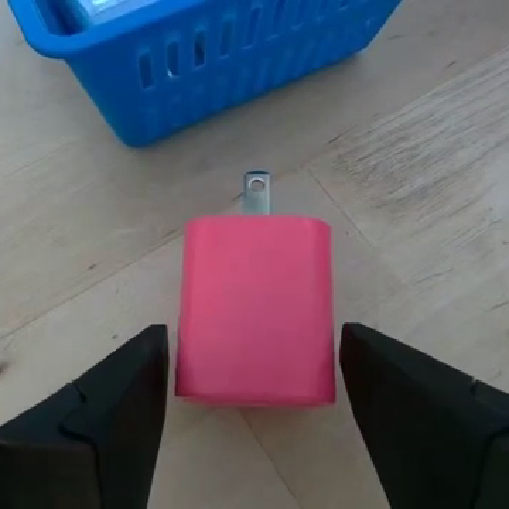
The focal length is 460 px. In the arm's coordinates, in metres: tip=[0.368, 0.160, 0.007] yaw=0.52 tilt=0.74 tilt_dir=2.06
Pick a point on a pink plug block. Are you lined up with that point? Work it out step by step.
Pink plug block: at (258, 318)
Where the gripper would land if it went straight down: (252, 339)
Gap right in the picture ≈ -0.001 m
Gap up in the picture ≈ 0.000 m
Picture right, in the arm's axes = (cos(yaw), sin(yaw)) = (cos(0.52), sin(0.52)) = (0.868, 0.497)
Picture up, in the arm's axes = (-sin(yaw), cos(yaw)) = (-0.497, 0.868)
Move = gap right × picture right + gap up × picture up = -0.001 × (0.868, 0.497) + 0.000 × (-0.497, 0.868) = (-0.001, 0.000) m
New position = tip + move = (0.368, 0.160) + (-0.001, 0.000) = (0.367, 0.160) m
Length of the move = √((-0.001)² + 0.000²) = 0.001 m
Lined up (within 0.02 m)? 0.001 < 0.02, so yes
